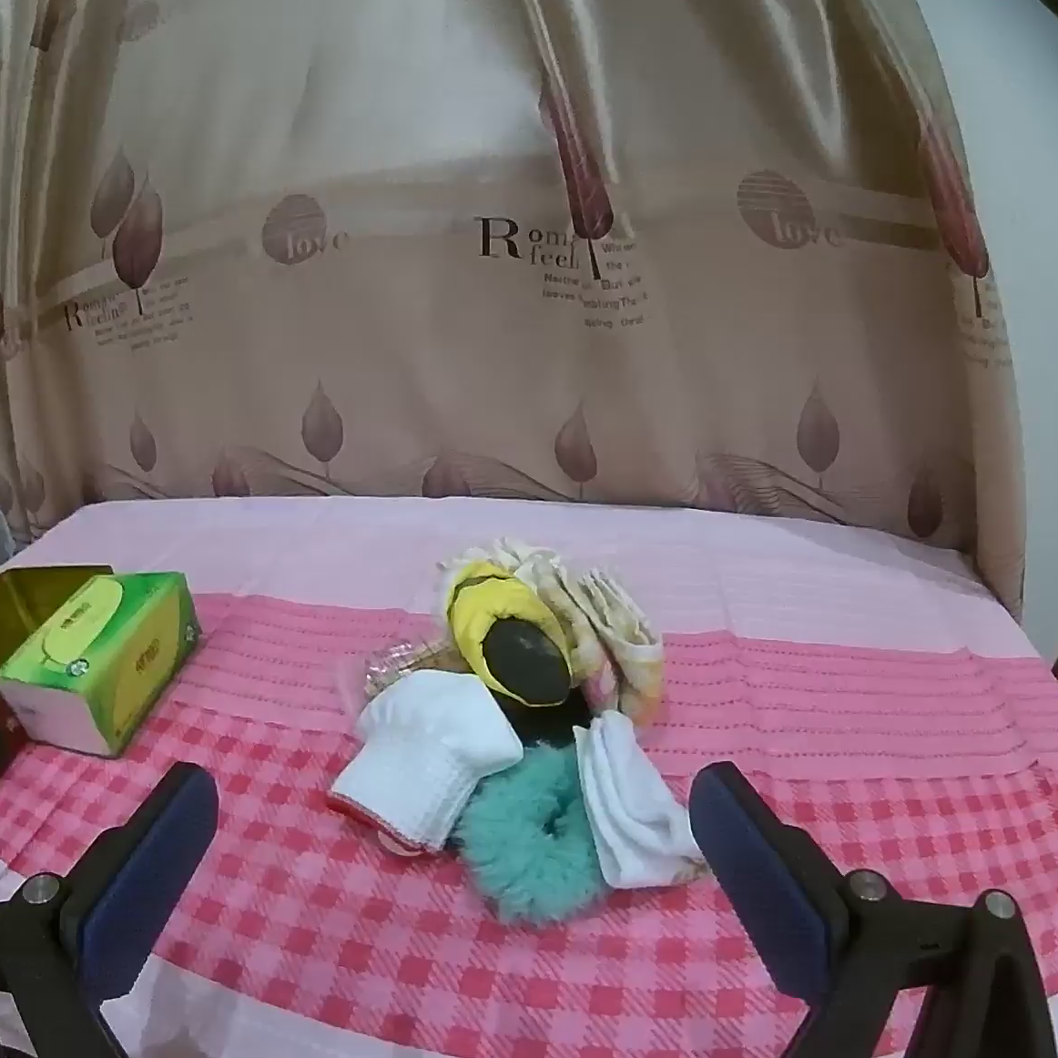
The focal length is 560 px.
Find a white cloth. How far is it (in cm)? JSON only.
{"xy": [434, 735], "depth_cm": 24.5}
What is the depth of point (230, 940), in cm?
20.3
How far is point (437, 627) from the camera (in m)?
0.40
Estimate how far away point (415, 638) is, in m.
0.39
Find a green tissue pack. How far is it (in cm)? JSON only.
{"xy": [90, 674], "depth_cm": 27.5}
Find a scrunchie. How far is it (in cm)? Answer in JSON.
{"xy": [525, 834], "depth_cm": 21.8}
